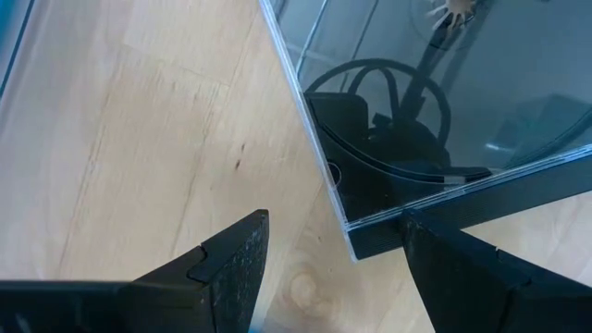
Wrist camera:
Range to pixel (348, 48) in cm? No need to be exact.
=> 11 centimeters
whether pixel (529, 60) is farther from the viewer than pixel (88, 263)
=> nope
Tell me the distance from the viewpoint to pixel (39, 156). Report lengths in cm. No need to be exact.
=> 12 centimeters
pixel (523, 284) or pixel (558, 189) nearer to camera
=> pixel (523, 284)
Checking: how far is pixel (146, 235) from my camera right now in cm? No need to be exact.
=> 13 centimeters
